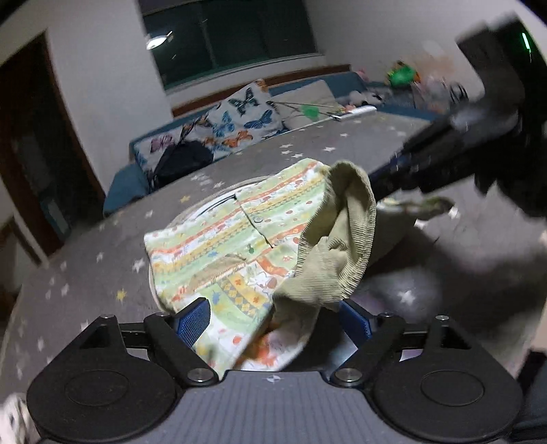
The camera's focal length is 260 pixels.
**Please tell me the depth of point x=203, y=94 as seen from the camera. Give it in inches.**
about 82.1 in

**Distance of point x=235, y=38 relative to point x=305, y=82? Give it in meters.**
about 1.123 m

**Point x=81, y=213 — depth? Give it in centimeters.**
about 283.5 cm

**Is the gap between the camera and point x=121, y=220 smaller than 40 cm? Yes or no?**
no

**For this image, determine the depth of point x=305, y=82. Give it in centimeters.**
about 195.8 cm

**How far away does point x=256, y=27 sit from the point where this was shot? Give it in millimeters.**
about 2172 mm

